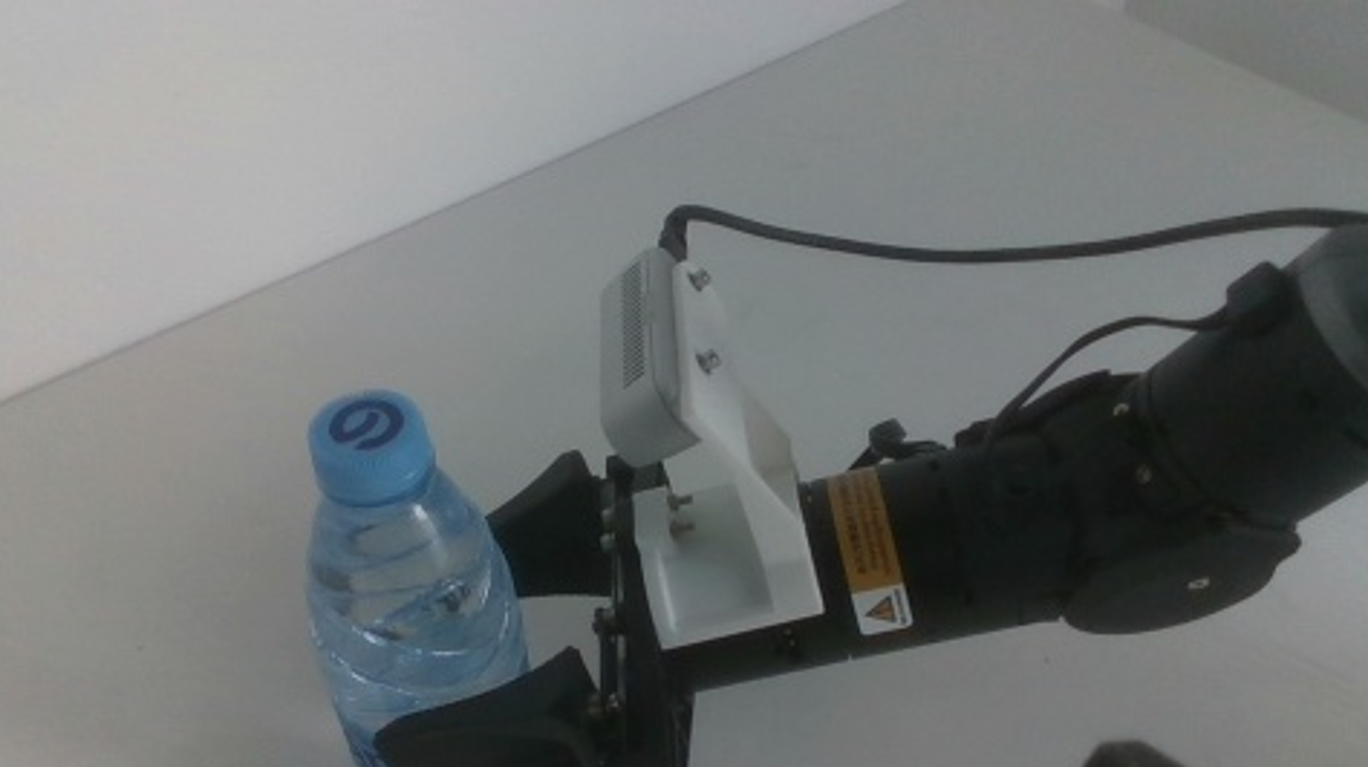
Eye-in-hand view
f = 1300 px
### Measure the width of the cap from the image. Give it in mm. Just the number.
30

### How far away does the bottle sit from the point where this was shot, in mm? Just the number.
366

